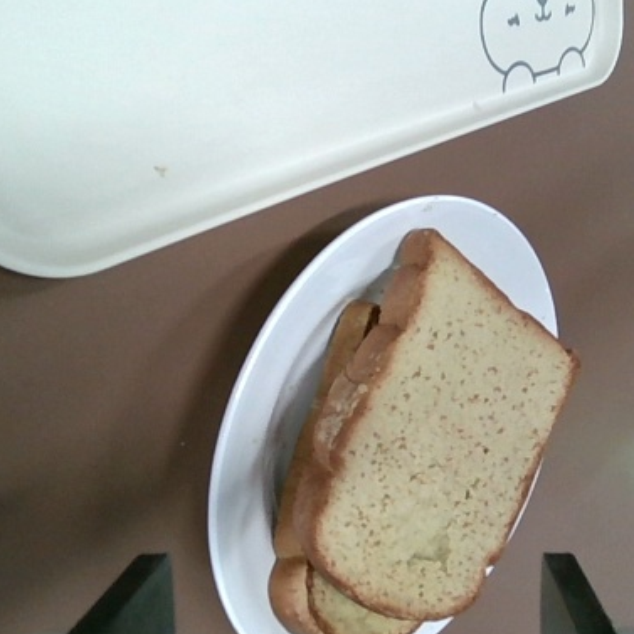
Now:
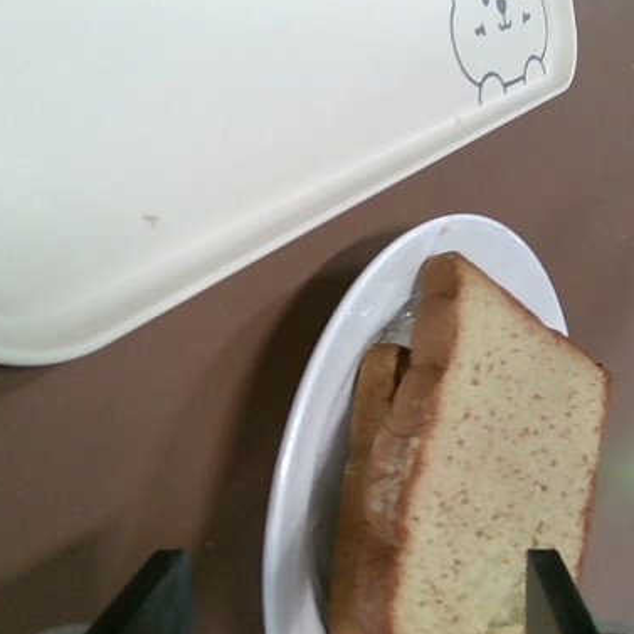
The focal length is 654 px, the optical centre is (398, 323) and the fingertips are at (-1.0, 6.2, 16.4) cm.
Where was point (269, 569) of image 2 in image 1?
[216, 474]
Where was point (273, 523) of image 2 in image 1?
[224, 435]
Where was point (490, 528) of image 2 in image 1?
[424, 475]
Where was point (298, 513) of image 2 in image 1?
[255, 431]
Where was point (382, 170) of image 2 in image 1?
[387, 146]
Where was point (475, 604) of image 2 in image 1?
[400, 535]
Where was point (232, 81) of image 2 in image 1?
[249, 55]
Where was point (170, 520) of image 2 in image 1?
[150, 419]
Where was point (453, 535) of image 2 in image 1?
[386, 473]
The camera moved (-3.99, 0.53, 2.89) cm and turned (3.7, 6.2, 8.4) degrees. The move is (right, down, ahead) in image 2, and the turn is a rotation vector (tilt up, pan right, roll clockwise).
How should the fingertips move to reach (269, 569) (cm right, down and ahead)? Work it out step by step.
In image 1: (216, 474)
Lens distortion: small
With the camera's turn undone = (216, 474) rotated by (-3.7, -6.2, -8.4) degrees = (162, 557)
Parallax in x = 162 - 269 = -107 px
Pixels from centre = 162 - 398 = -236 px
Depth = (focal length * move right - pixels from centre * move ahead) / parallax = (654 * (-3.99) - (-236) * 2.89) / (-107) = (-2609.46 - (-682.04)) / (-107) = -1927.42 / (-107) = 18.0 cm
Right of the camera = (x - centre x) * depth / focal length = (269 - 398) * 18.0 / 654 = -3.6 cm
Down from the camera = (y - centre y) * depth / focal length = (569 - 323) * 18.0 / 654 = 6.8 cm
Offset = (right, down, depth) - fingertips = (-3.6, 6.8, 18.0) - (-1.0, 6.2, 16.4) = (-2.6, 0.6, 1.6) cm
Would closing now pinch that exact spot? no
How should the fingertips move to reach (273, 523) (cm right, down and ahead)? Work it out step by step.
In image 1: (224, 435)
Lens distortion: small
With the camera's turn undone = (224, 435) rotated by (-3.7, -6.2, -8.4) degrees = (165, 515)
Parallax in x = 165 - 273 = -108 px
Pixels from centre = 165 - 398 = -233 px
Depth = (focal length * move right - pixels from centre * move ahead) / parallax = (654 * (-3.99) - (-233) * 2.89) / (-108) = (-2609.46 - (-673.37)) / (-108) = -1936.09 / (-108) = 17.9 cm
Right of the camera = (x - centre x) * depth / focal length = (273 - 398) * 17.9 / 654 = -3.4 cm
Down from the camera = (y - centre y) * depth / focal length = (523 - 323) * 17.9 / 654 = 5.5 cm
Offset = (right, down, depth) - fingertips = (-3.4, 5.5, 17.9) - (-1.0, 6.2, 16.4) = (-2.4, -0.7, 1.5) cm
Would closing now pinch that exact spot? no
